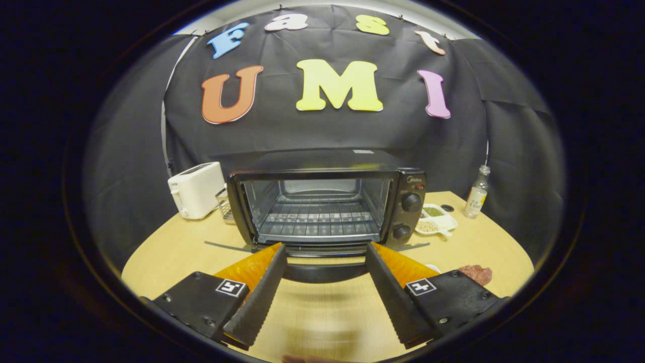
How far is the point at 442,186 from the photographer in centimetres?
67.9

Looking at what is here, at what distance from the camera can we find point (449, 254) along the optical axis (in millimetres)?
309

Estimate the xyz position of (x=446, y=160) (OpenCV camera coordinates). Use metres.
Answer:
(0.593, -0.133, 0.635)

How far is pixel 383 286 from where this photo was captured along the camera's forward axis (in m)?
0.09

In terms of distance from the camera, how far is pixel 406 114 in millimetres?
569

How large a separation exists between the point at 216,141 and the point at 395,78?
0.86m

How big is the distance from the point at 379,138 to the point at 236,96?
0.65 metres

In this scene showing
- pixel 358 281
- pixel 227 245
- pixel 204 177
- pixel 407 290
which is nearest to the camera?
pixel 407 290

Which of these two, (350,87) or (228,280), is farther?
(350,87)

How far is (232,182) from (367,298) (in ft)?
1.20

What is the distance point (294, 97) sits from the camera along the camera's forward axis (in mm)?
545

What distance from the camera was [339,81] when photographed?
52.6cm

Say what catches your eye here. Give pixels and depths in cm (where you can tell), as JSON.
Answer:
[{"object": "white divided dish", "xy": [436, 220], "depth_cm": 45.2}, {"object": "wire basket", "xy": [224, 204]}, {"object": "small bottle", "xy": [477, 194]}, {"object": "wire rack", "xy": [319, 217]}, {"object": "black toaster oven", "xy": [402, 201]}, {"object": "wooden table", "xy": [176, 251]}]

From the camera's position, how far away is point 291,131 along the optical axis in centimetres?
59.8

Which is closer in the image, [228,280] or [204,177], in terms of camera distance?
[228,280]

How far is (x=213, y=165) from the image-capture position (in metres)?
0.54

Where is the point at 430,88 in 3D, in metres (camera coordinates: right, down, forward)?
(0.489, -0.518, 0.508)

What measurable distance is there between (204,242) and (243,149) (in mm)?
450
